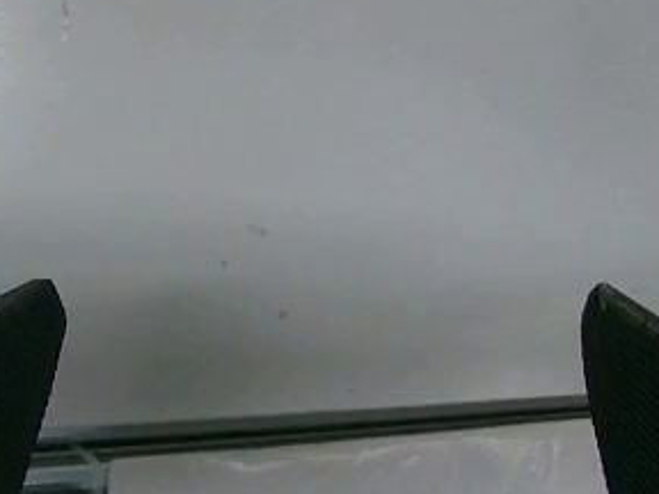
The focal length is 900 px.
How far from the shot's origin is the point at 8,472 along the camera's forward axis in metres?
0.13

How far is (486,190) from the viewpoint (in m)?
0.44

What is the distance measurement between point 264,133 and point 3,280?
12.2cm

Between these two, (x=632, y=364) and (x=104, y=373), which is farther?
(x=104, y=373)

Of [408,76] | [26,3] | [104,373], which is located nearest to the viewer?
[26,3]

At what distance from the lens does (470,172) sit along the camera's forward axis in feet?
1.43

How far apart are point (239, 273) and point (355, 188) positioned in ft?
0.22

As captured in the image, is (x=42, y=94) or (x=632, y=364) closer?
(x=632, y=364)

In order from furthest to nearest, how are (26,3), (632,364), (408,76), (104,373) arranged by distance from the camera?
(408,76)
(104,373)
(26,3)
(632,364)

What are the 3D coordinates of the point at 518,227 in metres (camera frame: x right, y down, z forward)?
(0.095, -0.010, 0.451)

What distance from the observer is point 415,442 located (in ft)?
1.43

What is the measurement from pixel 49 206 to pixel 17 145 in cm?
2.7

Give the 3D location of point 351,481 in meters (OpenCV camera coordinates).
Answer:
(0.010, 0.108, 0.424)

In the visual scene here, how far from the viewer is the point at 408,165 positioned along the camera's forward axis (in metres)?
0.42

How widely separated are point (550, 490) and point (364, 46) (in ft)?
0.82

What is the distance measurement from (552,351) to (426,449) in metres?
0.09

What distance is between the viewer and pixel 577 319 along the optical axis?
1.553 ft

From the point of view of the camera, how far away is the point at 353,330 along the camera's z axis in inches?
16.53

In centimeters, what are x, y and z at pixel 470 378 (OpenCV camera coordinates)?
(7.0, 6.5, 44.9)

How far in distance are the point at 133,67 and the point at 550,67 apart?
210mm

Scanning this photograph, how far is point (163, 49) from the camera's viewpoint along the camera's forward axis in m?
0.37

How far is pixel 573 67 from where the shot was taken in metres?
0.46
